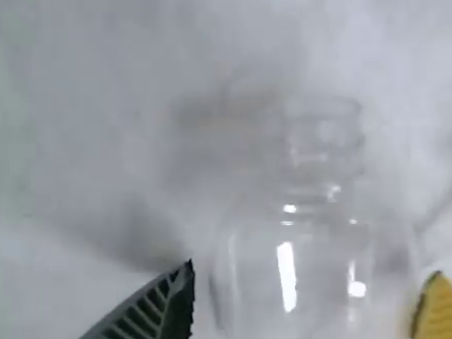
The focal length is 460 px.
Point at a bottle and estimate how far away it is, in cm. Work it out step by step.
Pixel: (314, 278)
Endpoints: (210, 277), (412, 272)
Apparent size = √((412 - 210)² + (277 - 272)²) = 202 px
Actual size ≈ 5.4 cm
Depth = focal length × actual size / apparent size = 460 × 5.4 / 202 = 12.3 cm
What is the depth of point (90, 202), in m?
0.116
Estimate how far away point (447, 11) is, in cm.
9.6
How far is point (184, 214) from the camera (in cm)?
11.7
